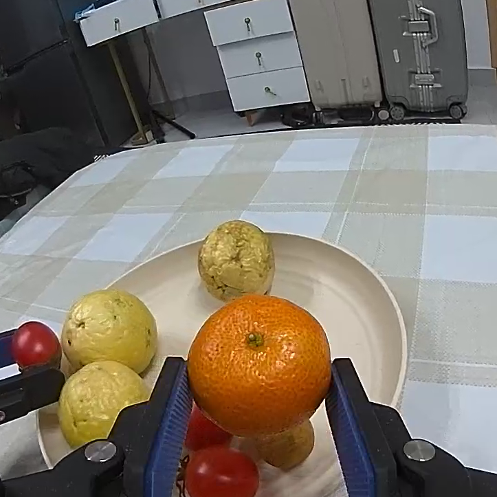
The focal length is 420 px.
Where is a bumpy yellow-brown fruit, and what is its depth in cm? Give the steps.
Location: (236, 260)
Endpoints: (198, 267), (273, 252)
Span in the image = sqrt((273 - 198)**2 + (267 - 252)**2) = 76 px
Real span ~ 4.7 cm
Distance from the camera = focal length * real span / span in the image = 420 * 4.7 / 76 = 26.0 cm
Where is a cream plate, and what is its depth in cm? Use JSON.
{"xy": [324, 278], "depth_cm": 26.9}
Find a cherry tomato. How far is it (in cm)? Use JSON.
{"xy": [221, 477], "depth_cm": 16.0}
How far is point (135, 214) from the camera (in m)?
0.439
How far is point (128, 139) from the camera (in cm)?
225.6
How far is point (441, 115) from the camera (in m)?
1.617
